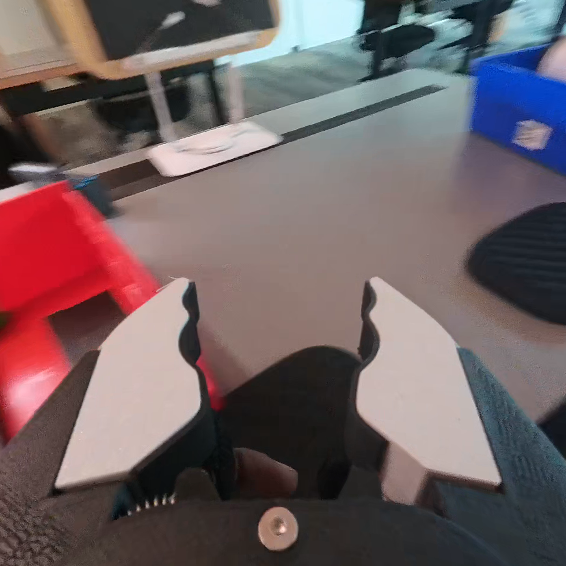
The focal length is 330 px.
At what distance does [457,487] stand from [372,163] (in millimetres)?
556

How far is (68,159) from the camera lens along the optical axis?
2.69 metres

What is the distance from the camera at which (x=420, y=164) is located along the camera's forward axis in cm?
53.4

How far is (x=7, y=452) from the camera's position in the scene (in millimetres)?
62

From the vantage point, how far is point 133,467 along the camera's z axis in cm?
5.9

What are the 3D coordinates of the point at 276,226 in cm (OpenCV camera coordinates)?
(-0.8, -7.4, 44.3)

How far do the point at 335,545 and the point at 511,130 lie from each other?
25.34 inches

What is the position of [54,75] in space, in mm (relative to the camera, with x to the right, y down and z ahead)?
(-927, -837, 1380)

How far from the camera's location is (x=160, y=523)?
0.05 m

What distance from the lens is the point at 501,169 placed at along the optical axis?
496 mm

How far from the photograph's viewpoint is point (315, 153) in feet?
1.98

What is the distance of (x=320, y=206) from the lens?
0.47 meters

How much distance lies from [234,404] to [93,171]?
590mm

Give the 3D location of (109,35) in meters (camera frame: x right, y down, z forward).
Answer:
(-0.243, -0.347, 0.483)

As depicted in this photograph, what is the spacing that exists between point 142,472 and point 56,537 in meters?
0.01

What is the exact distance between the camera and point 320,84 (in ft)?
11.66
